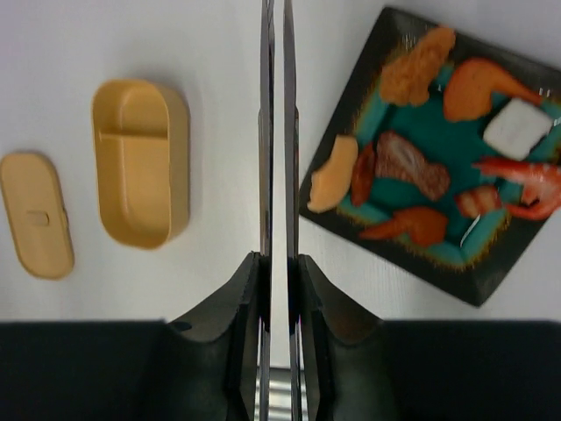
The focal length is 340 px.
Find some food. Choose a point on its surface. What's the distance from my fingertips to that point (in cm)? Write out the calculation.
Where the fingertips would meet: at (279, 259), depth: about 14.9 cm
Food: at (331, 179), depth: about 33.4 cm
Ahead = object depth - fingertip depth = 33.4 - 14.9 = 18.5 cm
Right of the fingertips: about 4.8 cm
Down from the fingertips: about -5.3 cm
Straight-line distance = sqrt(ahead^2 + right^2 + down^2) = sqrt(18.5^2 + 4.8^2 + (-5.3)^2) = 19.8 cm
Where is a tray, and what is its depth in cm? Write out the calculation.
Position in the image: (468, 265)
Edges: (337, 106), (521, 190)
Size in the image = sqrt((521 - 337)^2 + (190 - 106)^2) = 202 px
Physical size: about 17.9 cm
Distance = focal length * physical size / size in the image = 340 * 17.9 / 202 = 30.1 cm
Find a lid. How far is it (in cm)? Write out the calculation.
Position in the image: (31, 195)
Edges: (22, 152), (50, 278)
Size in the image = sqrt((50 - 22)^2 + (278 - 152)^2) = 129 px
Physical size: about 19.0 cm
Distance = focal length * physical size / size in the image = 340 * 19.0 / 129 = 50.1 cm
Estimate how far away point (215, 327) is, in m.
0.07
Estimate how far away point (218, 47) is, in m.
0.36
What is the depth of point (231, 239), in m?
0.41
